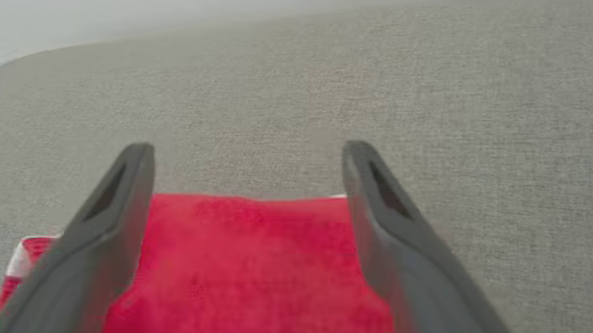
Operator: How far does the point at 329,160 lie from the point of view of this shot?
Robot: 20.6 cm
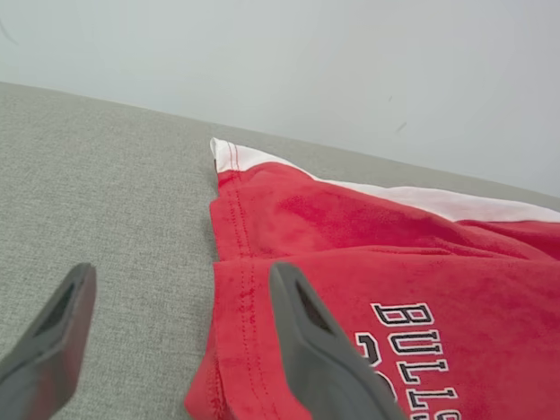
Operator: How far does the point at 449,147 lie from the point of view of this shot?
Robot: 68.4 cm
